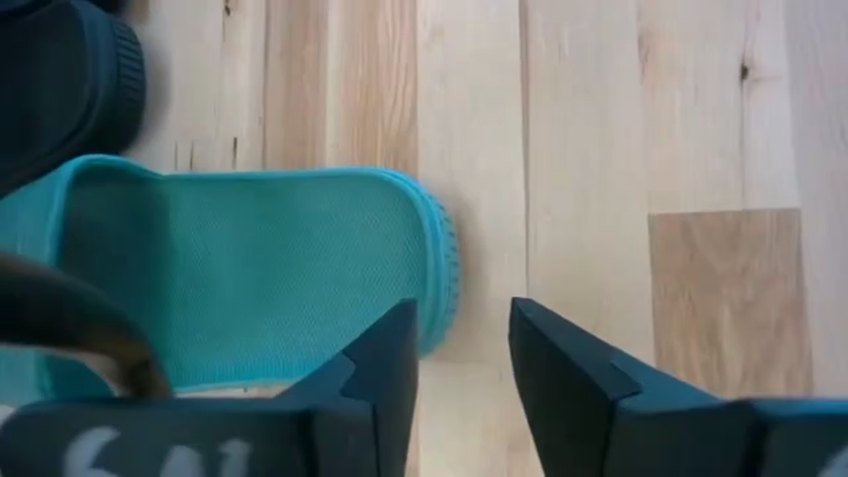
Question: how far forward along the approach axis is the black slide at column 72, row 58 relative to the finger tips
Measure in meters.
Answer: Approximately 0.139 m.

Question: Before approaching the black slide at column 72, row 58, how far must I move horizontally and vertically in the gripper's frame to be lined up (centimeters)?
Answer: The gripper should go 19.2 cm left and 6.9 cm up.

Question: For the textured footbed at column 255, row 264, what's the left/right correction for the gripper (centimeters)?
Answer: It's 8.2 cm left.

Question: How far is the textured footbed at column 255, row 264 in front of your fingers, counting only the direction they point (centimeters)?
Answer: About 6.7 cm.

